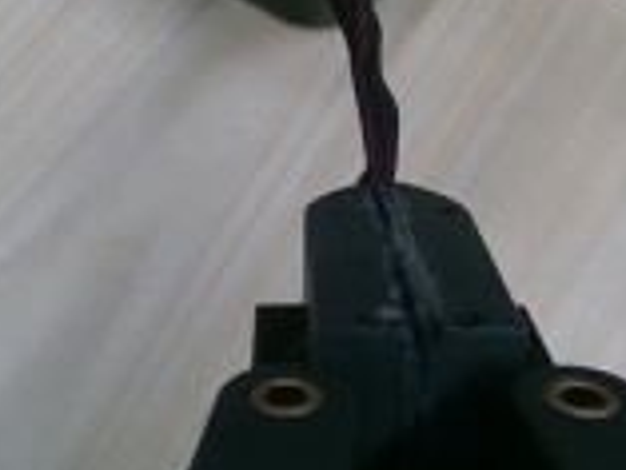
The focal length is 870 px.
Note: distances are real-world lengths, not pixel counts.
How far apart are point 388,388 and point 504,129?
139 mm

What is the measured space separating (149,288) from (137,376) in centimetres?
1.9

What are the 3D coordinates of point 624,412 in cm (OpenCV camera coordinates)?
(2.6, 1.5, 7.3)

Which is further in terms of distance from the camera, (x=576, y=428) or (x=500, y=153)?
(x=500, y=153)

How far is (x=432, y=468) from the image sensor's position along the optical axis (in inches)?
3.30

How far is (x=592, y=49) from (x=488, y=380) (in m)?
0.157

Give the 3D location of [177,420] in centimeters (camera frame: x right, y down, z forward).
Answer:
(-2.9, 3.9, 18.5)

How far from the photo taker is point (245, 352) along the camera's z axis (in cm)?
18.9

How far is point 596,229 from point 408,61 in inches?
2.37

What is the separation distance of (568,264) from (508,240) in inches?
0.58

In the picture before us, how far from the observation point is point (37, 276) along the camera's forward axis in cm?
19.1

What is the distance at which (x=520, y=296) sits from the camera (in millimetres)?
199

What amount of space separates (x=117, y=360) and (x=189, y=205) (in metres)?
0.038

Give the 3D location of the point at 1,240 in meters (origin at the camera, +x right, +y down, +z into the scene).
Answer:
(-0.069, 0.001, 0.192)

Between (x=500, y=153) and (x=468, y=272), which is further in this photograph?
(x=500, y=153)

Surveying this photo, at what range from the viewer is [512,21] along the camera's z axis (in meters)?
0.218

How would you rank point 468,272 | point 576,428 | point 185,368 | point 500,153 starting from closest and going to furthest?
point 576,428
point 468,272
point 185,368
point 500,153

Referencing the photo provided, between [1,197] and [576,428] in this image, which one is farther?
[1,197]

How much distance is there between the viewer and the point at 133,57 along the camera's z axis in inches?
8.15

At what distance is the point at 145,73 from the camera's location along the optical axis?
20.6 centimetres

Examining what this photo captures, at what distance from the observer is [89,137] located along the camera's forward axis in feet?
0.658

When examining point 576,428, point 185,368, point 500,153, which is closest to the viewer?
point 576,428

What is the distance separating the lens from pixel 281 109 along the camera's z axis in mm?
206
